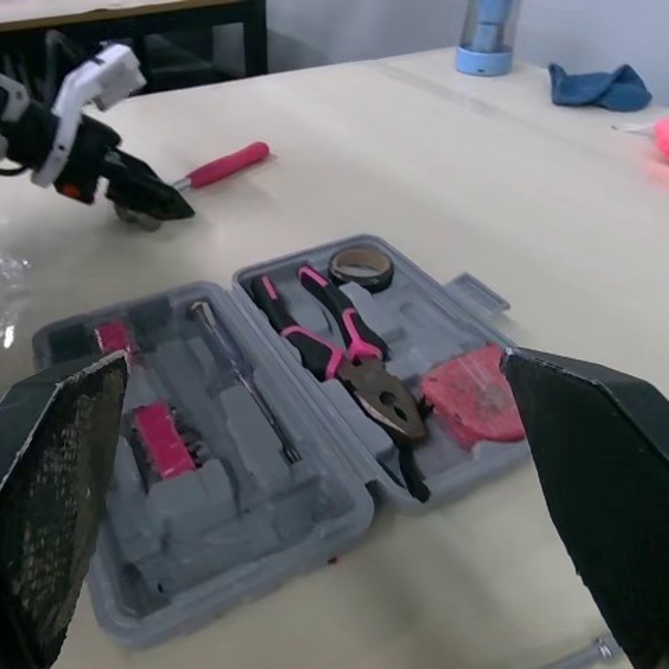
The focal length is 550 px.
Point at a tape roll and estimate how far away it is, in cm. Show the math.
Location: (361, 265)
Edges: (331, 259), (392, 275)
Span in the image = sqrt((392 - 331)^2 + (275 - 259)^2) = 63 px
True span: about 4.2 cm
Depth = focal length * true span / span in the image = 550 * 4.2 / 63 = 36.7 cm
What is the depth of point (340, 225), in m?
0.445
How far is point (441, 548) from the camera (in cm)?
23.4
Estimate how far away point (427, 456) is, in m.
0.260
